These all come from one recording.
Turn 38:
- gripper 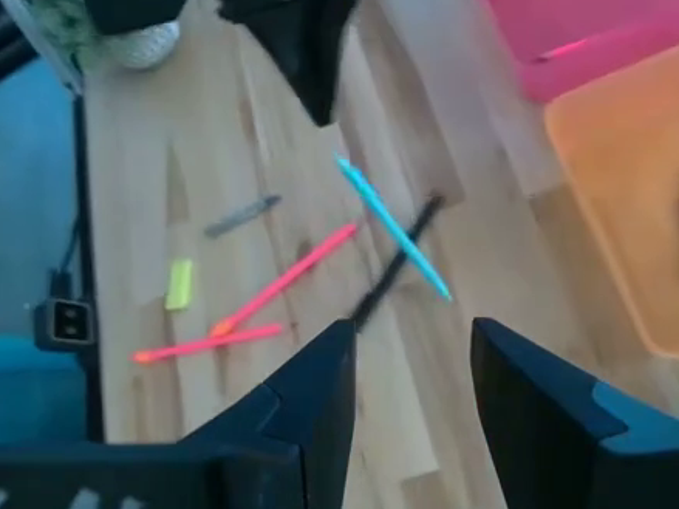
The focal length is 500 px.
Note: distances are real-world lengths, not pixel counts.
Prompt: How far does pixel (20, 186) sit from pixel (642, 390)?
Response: Roughly 2273 mm

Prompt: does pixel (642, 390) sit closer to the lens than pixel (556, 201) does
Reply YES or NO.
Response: YES

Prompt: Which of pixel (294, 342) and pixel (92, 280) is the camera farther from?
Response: Pixel (92, 280)

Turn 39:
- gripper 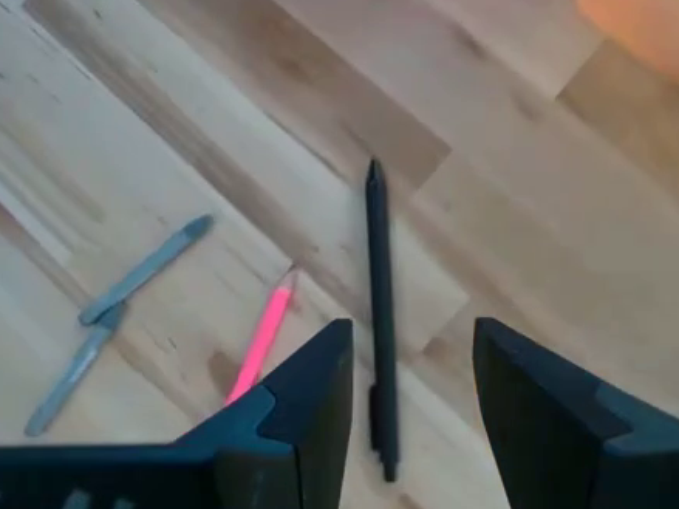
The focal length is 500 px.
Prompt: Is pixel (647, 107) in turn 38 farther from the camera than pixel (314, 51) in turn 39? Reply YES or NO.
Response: YES

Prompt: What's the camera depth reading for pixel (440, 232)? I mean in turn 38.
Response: Roughly 418 mm

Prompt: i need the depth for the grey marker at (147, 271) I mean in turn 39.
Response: Roughly 262 mm

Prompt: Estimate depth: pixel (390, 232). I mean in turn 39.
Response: Roughly 231 mm

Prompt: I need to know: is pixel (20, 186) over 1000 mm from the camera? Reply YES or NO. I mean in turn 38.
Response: YES

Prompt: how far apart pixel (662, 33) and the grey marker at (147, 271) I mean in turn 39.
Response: Roughly 262 mm

